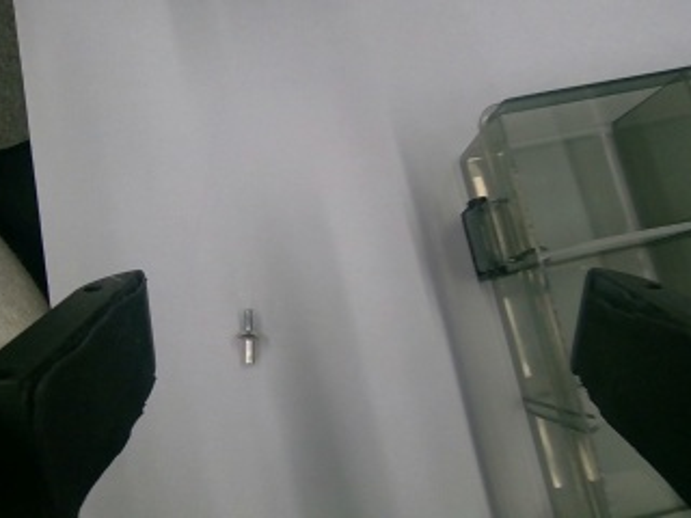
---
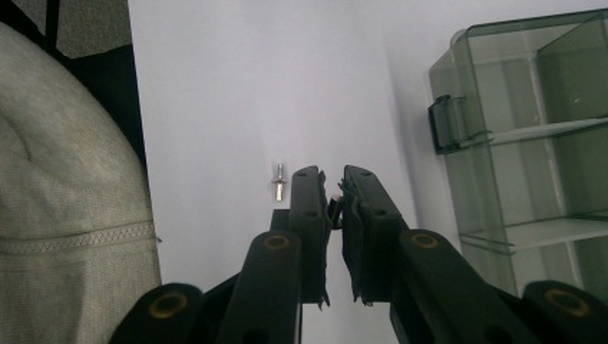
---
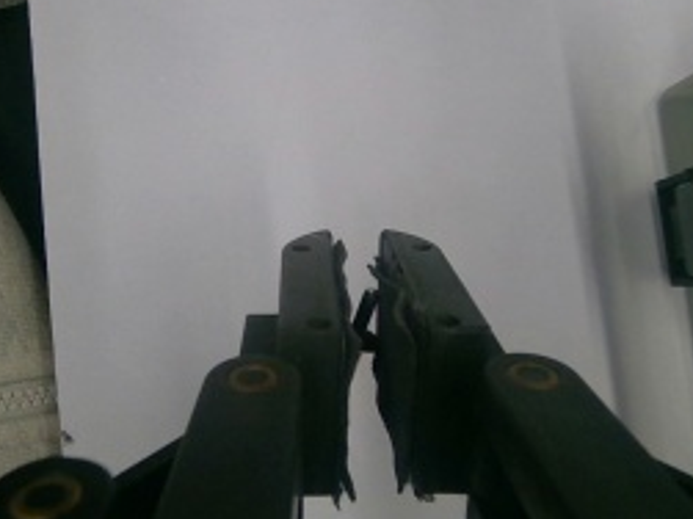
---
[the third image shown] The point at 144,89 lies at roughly 15 centimeters from the camera.
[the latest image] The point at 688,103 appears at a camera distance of 15 centimeters.
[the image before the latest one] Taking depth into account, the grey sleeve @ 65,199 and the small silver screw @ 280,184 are 14 centimeters apart.
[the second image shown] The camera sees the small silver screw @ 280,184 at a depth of 17 centimeters.
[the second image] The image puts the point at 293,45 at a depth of 18 centimeters.
